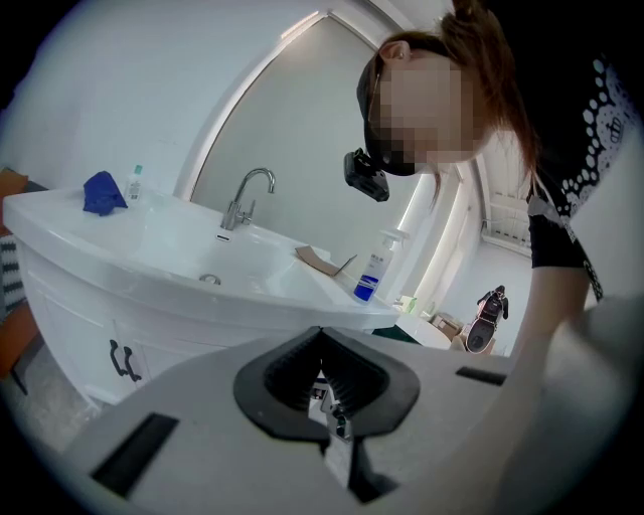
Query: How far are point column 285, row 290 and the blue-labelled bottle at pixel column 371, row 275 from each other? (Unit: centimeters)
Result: Straight-line distance, point column 285, row 290 to the blue-labelled bottle at pixel column 371, row 275: 30.1cm.
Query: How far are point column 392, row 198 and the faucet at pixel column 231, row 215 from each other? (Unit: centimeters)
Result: Straight-line distance, point column 392, row 198 to the faucet at pixel column 231, row 215: 120.6cm.
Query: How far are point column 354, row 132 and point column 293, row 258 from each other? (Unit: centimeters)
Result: Straight-line distance, point column 354, row 132 to point column 293, row 258: 90.8cm.
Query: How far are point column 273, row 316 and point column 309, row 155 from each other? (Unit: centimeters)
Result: Straight-line distance, point column 273, row 316 to point column 309, row 155: 86.2cm.
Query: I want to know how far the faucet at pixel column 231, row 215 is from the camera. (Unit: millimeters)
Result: The faucet at pixel column 231, row 215 appears at a camera distance of 509mm.
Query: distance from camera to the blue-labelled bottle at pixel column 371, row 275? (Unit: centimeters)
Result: In this image, the depth of the blue-labelled bottle at pixel column 371, row 275 is roughly 42.6cm.
